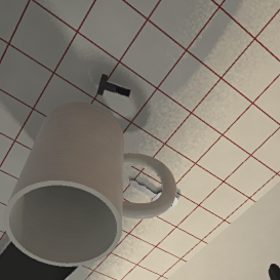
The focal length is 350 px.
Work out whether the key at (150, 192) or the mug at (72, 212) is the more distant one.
The key.
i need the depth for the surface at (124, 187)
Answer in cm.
30.7 centimeters.
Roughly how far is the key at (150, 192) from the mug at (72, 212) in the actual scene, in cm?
8.1 centimeters.
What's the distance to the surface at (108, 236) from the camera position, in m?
0.214 meters.
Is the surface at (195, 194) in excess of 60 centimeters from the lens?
No.
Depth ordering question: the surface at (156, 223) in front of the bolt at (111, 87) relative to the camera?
No.
